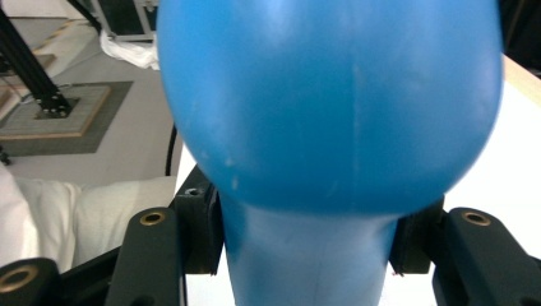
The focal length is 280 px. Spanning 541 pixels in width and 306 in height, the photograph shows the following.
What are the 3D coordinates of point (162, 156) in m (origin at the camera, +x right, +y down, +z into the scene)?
(-0.475, 0.016, 1.225)

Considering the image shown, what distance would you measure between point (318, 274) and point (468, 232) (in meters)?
0.036

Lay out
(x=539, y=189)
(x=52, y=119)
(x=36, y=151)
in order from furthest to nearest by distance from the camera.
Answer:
(x=52, y=119), (x=36, y=151), (x=539, y=189)

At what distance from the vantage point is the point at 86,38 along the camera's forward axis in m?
2.106

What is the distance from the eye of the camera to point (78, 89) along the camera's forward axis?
1577 millimetres

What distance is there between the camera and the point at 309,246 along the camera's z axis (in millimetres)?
60

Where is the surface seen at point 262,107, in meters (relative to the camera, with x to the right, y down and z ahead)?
(-0.001, -0.007, 0.043)

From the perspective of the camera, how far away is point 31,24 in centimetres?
232.9

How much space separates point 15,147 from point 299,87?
1.736 m

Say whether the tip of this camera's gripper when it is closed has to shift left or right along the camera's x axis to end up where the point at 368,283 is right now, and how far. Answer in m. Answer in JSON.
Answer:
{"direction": "right", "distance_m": 0.018}

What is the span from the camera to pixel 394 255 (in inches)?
3.11

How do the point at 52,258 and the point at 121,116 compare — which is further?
the point at 121,116

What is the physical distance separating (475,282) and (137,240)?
0.069m

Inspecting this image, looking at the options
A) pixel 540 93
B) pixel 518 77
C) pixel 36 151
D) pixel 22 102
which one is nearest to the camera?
pixel 540 93

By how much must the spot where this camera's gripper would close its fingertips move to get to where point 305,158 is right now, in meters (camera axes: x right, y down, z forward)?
(-0.003, -0.006, -0.067)

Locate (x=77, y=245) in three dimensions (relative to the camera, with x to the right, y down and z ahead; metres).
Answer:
(-0.281, 0.135, 0.401)

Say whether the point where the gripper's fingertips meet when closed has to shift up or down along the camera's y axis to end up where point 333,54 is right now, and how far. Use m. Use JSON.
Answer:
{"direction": "up", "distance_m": 0.021}

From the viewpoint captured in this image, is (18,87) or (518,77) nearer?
(518,77)

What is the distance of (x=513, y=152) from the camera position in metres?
0.334

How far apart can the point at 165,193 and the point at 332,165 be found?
46.6cm

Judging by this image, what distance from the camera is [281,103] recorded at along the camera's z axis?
43 mm

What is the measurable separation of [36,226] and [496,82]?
1.541 ft

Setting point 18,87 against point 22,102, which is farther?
point 18,87

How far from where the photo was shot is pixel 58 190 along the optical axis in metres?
0.428

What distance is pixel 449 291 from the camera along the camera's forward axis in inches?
2.55

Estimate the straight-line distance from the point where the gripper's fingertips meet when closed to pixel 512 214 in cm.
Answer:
29.1

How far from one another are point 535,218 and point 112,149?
4.580ft
